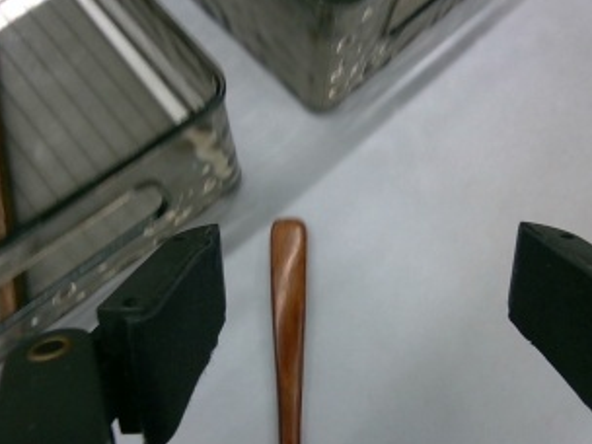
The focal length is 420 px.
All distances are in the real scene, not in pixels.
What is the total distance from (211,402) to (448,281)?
11.6 cm

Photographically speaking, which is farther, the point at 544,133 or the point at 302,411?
the point at 544,133

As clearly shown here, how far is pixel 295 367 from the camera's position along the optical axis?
176 millimetres

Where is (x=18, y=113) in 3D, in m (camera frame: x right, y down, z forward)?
(-0.127, -0.050, 0.205)

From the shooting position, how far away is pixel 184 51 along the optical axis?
0.138 meters

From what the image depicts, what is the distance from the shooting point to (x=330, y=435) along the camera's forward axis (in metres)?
0.174

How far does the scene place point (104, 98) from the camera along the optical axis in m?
0.208

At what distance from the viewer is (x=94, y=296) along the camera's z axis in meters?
0.185

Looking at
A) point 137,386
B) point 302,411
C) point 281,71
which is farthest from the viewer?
point 281,71

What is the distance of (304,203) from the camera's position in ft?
0.651

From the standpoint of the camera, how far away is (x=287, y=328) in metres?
0.178

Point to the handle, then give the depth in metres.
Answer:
(289,316), 0.179 metres

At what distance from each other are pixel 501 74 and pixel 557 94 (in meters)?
0.033

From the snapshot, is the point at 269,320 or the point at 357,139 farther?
the point at 357,139

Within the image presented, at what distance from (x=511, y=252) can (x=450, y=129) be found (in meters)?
0.068

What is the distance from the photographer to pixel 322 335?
184mm

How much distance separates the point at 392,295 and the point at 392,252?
0.020 metres

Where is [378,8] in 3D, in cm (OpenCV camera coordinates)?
(3.0, -7.8, 15.2)
